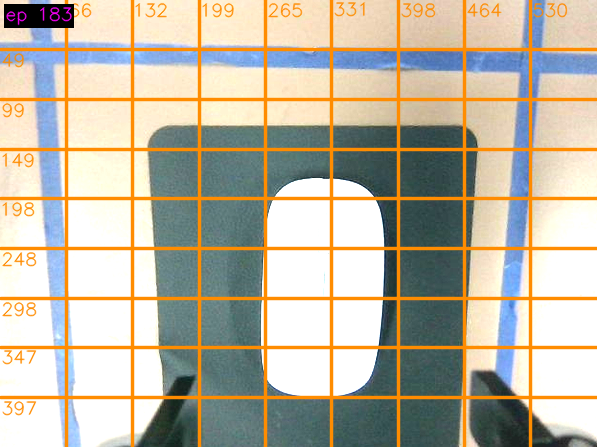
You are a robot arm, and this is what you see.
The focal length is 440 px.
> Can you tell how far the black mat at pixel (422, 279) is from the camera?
23.5 cm.
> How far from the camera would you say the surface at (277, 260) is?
21.2 cm.
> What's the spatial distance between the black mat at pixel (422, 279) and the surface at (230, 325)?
10.5 cm.
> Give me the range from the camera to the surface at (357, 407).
24.7 cm.
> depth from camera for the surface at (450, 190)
22.7 cm.
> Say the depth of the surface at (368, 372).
22.6 cm.
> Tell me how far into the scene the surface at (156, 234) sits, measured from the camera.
22.7 cm.
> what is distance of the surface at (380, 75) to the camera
21.7 cm.
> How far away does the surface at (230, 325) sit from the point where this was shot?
23.7 cm.
